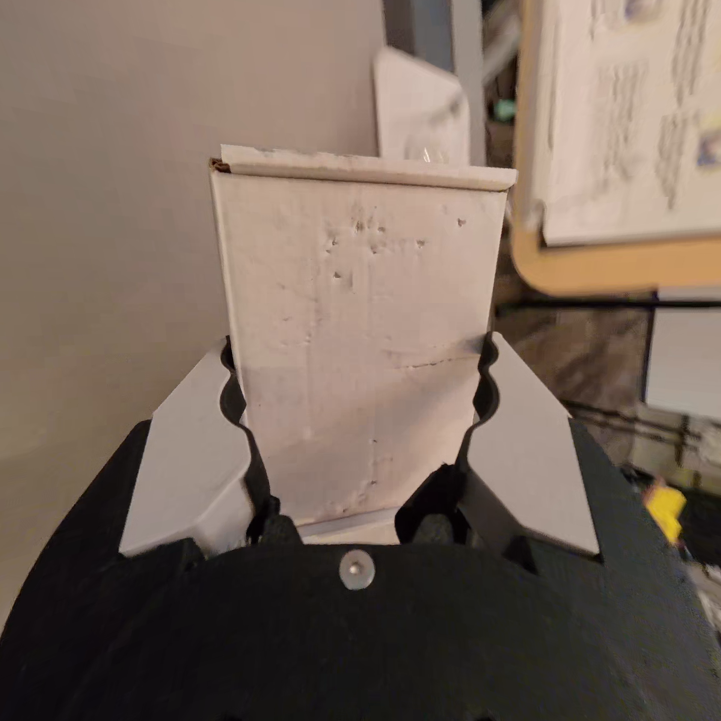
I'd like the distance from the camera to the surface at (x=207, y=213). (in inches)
Roughly 11.0 inches from the viewpoint.
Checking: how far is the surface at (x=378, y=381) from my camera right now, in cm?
Somewhere near 12.7 centimeters.
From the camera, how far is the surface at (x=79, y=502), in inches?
About 2.5 inches.
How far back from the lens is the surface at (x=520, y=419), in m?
The camera is 0.084 meters from the surface at (x=520, y=419).
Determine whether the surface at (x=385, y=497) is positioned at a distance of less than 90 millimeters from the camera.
nope
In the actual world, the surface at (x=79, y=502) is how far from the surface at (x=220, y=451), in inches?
Somewhere around 1.1 inches.
